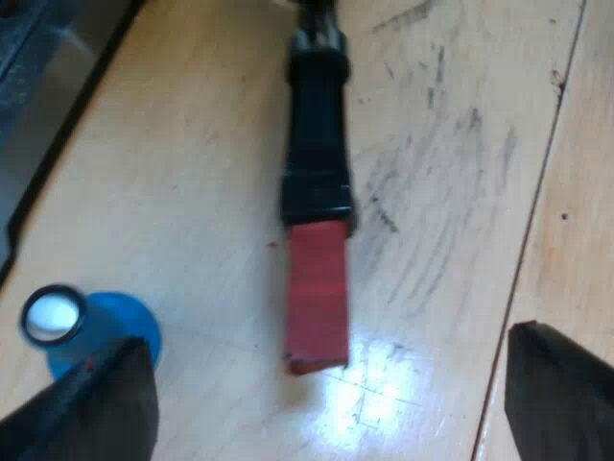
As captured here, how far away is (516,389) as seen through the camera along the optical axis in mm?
115

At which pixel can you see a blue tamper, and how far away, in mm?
[91, 331], 223 mm

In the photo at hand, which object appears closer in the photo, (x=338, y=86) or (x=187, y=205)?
(x=338, y=86)

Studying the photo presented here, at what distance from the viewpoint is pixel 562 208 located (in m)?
0.31

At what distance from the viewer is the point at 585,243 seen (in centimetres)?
30.2

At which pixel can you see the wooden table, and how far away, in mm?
(191, 173), 313 mm

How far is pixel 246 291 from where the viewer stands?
0.29 meters

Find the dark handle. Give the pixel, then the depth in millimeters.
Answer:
(318, 144), 219 millimeters

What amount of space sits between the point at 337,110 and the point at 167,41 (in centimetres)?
16.2

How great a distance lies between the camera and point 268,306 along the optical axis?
28.8 centimetres

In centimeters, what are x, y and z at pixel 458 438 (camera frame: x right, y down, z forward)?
(6.6, 8.8, 26.8)

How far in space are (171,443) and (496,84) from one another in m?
0.26

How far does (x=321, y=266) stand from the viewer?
0.20 metres

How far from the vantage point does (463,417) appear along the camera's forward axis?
0.27 meters

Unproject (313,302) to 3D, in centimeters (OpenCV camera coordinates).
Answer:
(0.0, 1.9, 19.6)

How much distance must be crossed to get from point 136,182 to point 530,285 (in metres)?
0.21

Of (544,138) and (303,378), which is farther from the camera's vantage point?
(544,138)

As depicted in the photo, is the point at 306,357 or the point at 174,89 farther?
the point at 174,89

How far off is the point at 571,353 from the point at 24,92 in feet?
0.85

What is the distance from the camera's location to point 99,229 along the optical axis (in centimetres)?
30.1
